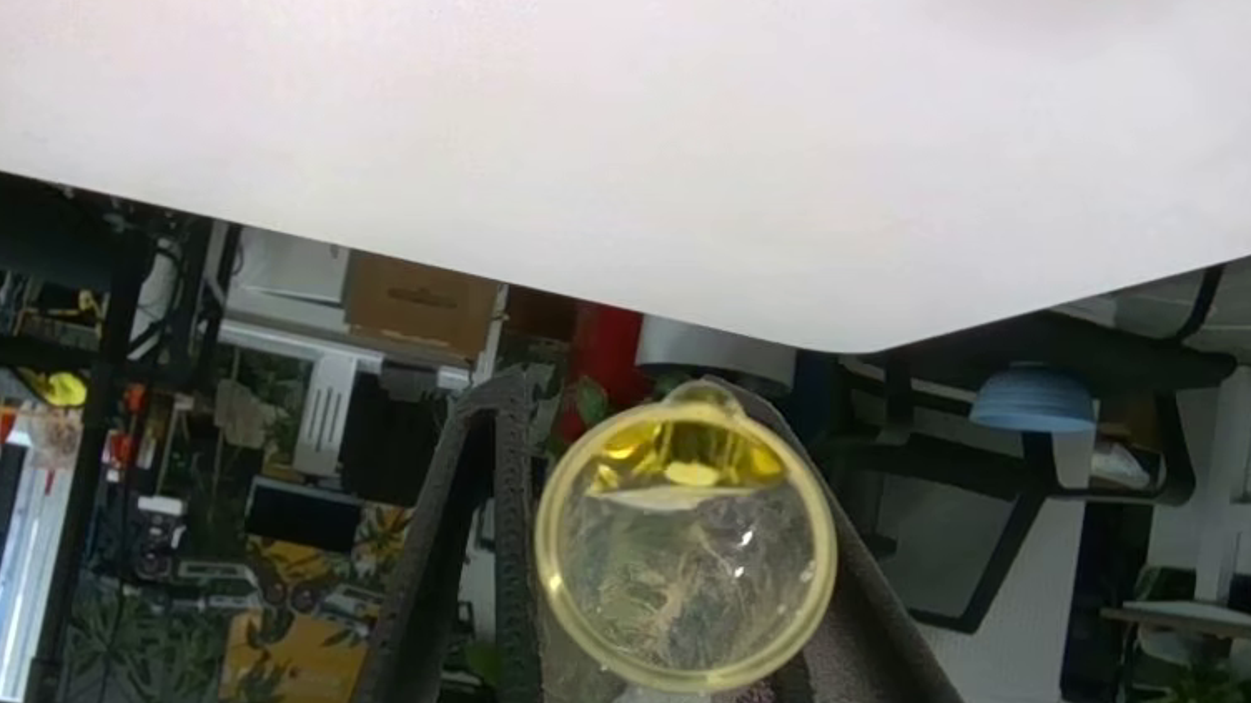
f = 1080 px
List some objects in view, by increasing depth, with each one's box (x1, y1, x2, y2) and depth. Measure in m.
- blue lampshade: [970, 366, 1096, 434]; 1.877 m
- black office chair: [812, 312, 1236, 633]; 2.098 m
- cardboard box: [346, 251, 499, 362]; 2.451 m

